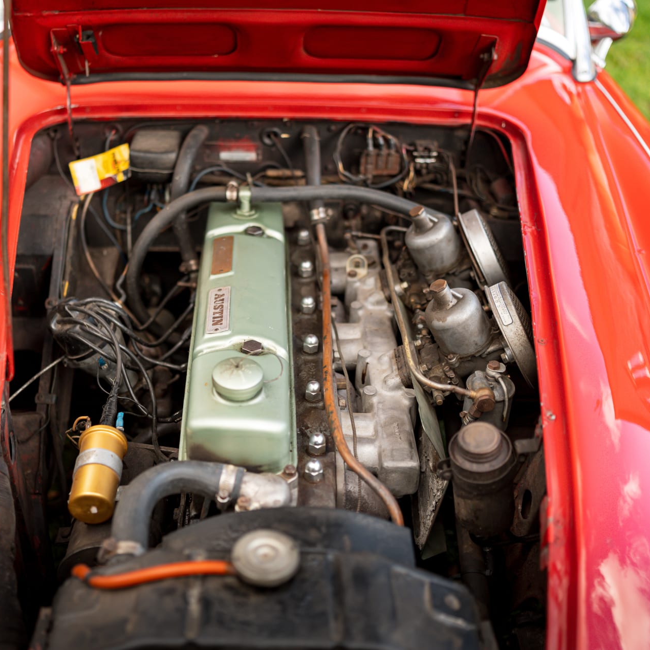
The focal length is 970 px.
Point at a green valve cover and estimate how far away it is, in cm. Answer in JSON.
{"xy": [235, 341], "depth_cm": 131.1}
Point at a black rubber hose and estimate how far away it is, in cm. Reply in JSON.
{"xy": [258, 197], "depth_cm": 158.0}
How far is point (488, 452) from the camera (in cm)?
117.0
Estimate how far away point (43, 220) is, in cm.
161.0
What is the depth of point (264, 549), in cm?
102.3
